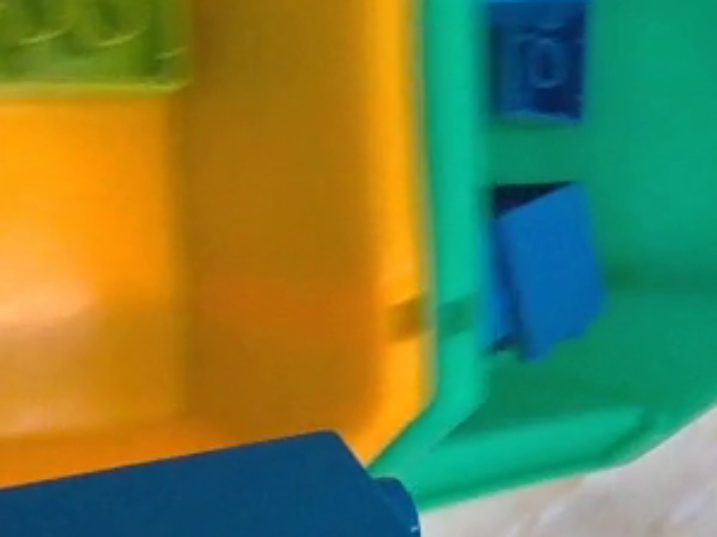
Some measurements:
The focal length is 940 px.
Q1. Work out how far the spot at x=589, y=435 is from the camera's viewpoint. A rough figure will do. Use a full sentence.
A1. The spot at x=589, y=435 appears at a camera distance of 26 centimetres.

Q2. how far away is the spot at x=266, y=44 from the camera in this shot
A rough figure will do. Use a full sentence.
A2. The spot at x=266, y=44 lies at roughly 19 centimetres from the camera.

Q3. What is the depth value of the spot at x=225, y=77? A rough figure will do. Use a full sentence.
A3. As far as I can tell, the spot at x=225, y=77 is 20 centimetres from the camera.

